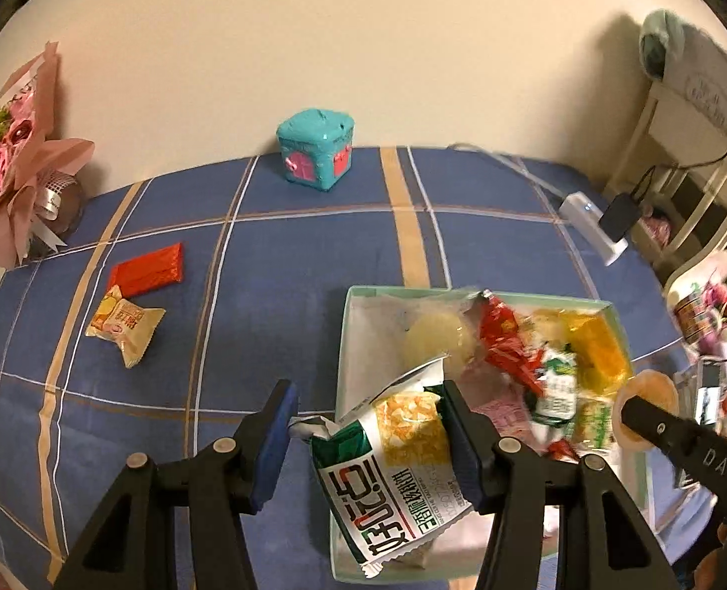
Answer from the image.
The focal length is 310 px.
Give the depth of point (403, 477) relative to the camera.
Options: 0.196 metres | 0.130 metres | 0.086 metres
0.086 metres
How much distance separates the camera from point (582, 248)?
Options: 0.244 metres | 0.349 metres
0.349 metres
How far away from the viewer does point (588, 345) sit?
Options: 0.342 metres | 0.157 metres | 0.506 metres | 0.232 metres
0.232 metres
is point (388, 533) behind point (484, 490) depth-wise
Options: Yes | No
Yes
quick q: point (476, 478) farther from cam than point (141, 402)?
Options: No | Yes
No
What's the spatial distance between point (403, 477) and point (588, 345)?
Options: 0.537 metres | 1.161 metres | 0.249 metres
0.249 metres
